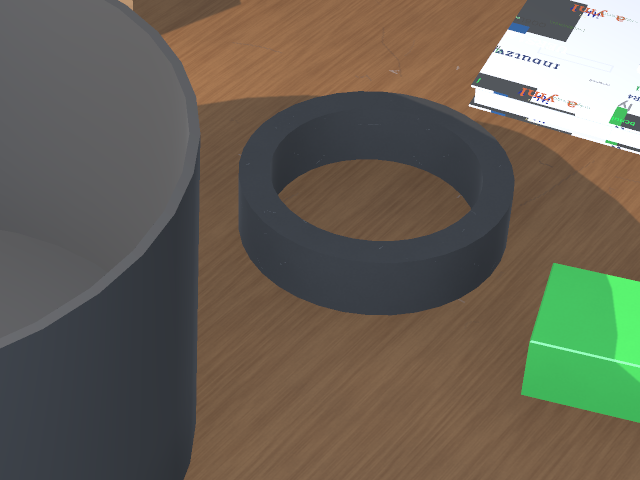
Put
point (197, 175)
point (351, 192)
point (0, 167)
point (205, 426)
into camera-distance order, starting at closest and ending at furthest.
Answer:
point (197, 175) < point (205, 426) < point (0, 167) < point (351, 192)

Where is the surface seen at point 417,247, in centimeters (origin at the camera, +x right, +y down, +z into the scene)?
(3.3, 0.3, 55.4)

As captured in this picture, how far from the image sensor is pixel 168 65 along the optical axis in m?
0.475

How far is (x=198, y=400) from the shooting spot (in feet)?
1.737

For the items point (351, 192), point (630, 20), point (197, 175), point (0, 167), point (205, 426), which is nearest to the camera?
point (197, 175)

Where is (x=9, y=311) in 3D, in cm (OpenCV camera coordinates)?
(-10.5, 2.4, 55.2)

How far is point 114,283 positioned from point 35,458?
51 millimetres

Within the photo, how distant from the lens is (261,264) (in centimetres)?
57.5

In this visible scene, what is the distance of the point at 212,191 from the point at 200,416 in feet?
0.375

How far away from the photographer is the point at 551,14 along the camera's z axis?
692mm

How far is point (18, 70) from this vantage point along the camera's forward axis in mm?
537

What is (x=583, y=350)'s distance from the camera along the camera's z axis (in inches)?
20.37

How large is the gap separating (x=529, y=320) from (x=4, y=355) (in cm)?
23.1

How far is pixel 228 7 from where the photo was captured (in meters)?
0.706

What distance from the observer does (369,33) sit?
0.695 meters

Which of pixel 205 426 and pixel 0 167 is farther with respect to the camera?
pixel 0 167

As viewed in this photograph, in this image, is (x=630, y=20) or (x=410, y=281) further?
(x=630, y=20)

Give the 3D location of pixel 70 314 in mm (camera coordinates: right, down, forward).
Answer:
(-60, 18, 393)

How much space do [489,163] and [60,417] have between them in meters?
0.230

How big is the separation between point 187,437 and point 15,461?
0.095m

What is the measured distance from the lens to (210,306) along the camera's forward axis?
0.563 m

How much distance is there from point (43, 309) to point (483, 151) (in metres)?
0.168
